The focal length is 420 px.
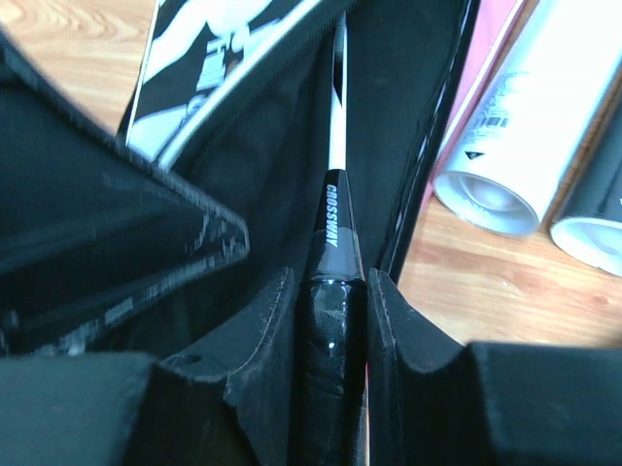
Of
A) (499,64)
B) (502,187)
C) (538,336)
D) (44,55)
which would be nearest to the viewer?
(502,187)

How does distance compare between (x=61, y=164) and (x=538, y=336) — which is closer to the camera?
(x=61, y=164)

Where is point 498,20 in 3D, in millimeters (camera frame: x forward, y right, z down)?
(288, 134, -151)

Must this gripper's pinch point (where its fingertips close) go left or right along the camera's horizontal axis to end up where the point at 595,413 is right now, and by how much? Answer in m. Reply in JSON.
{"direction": "right", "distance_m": 0.020}

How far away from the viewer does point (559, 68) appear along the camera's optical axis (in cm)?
23.6

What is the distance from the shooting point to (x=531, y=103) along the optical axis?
0.230 meters

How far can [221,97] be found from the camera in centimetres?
12.8

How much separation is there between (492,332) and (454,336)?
25mm

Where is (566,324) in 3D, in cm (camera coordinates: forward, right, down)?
(25.9, 16.5, 5.9)

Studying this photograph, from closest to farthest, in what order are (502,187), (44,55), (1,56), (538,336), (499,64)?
(1,56) < (502,187) < (538,336) < (499,64) < (44,55)

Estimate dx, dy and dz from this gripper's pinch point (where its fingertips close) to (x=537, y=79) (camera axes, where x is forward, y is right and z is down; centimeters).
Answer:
(8.6, 13.2, -10.7)

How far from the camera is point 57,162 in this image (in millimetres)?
100

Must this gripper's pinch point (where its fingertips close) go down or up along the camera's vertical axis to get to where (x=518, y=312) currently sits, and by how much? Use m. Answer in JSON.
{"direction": "down", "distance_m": 0.034}

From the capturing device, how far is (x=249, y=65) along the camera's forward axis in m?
0.129

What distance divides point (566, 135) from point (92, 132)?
235 millimetres

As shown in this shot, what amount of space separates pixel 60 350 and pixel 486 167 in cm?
20.7

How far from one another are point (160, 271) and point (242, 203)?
0.166ft

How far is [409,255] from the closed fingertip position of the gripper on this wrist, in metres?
0.138

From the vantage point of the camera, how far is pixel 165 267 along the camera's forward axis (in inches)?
4.99

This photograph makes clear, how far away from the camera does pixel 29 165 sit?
3.74 inches

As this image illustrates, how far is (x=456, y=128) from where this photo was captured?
0.869 ft

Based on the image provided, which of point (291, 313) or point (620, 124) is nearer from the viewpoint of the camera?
point (291, 313)

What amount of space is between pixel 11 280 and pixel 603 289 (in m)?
0.310

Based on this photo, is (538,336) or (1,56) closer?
(1,56)

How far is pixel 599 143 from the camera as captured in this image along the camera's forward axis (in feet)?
0.794

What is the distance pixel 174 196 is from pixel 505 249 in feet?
0.740

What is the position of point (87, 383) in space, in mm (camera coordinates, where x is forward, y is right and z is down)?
(33, -17, 12)
